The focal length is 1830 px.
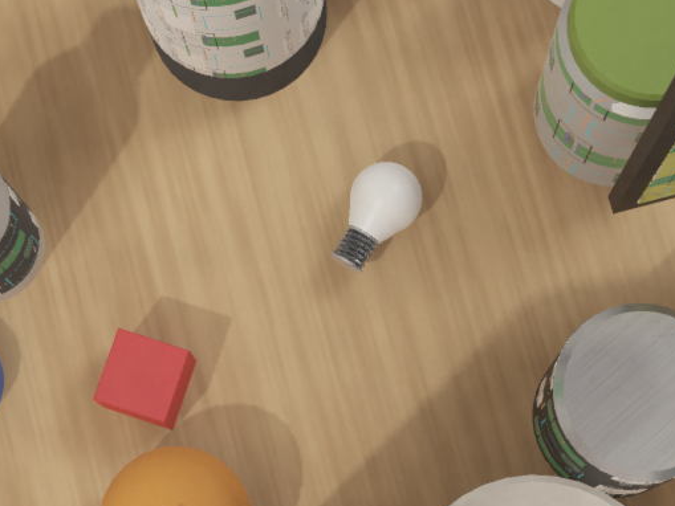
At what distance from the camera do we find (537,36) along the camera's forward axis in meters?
0.90

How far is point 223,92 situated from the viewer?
879 millimetres

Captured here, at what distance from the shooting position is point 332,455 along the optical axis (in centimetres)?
85.9

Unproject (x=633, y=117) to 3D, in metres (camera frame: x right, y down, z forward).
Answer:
(0.122, -0.056, 0.757)

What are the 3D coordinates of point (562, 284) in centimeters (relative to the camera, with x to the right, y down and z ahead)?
(10.7, 1.5, 87.2)

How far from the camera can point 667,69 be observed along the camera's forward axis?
74.0 cm

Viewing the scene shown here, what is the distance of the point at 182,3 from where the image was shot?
754mm

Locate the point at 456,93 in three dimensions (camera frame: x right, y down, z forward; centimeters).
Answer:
(5.8, -7.8, 89.2)

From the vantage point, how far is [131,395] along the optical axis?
0.83 metres

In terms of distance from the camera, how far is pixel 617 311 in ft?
2.49

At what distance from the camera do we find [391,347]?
0.87m

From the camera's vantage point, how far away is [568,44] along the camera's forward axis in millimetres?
760
